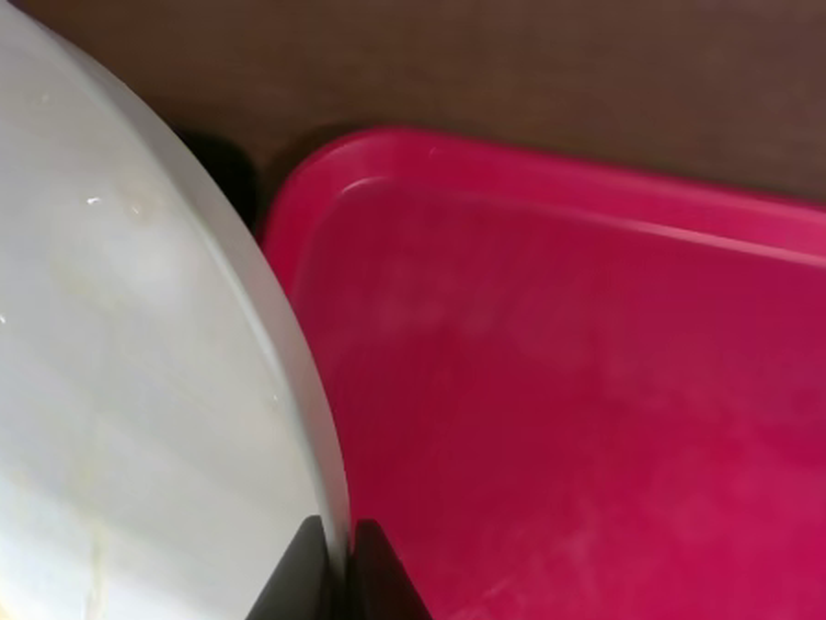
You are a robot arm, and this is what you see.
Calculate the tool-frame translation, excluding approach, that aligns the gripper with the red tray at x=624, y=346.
You'd move 110 millimetres to the right and 31 millimetres down.
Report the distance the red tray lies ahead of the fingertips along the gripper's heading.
Approximately 136 millimetres.
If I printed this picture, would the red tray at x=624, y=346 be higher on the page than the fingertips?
Yes.
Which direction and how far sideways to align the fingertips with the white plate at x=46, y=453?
My estimate is 67 millimetres to the left.
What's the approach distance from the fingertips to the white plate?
Approx. 40 millimetres.
